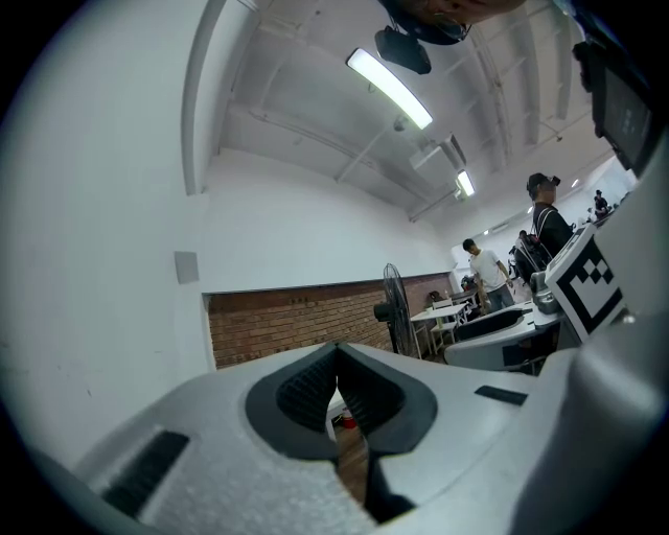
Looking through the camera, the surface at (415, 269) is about 2.88 m away.
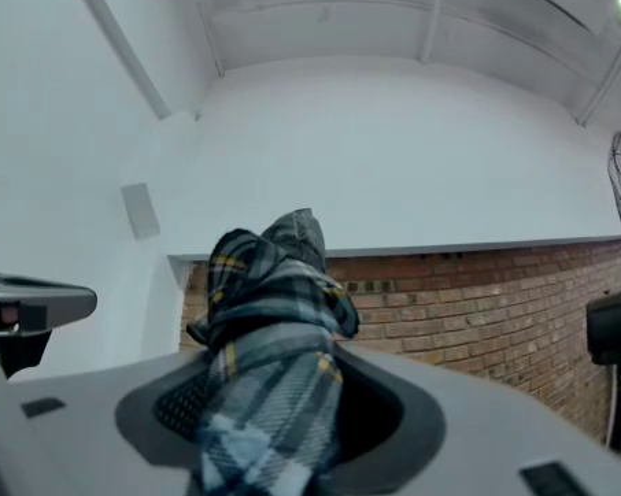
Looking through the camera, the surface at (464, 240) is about 0.74 m away.
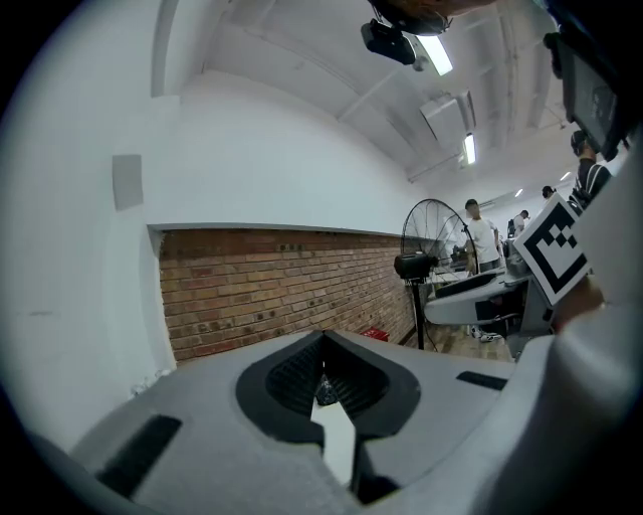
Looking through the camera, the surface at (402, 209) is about 2.23 m away.
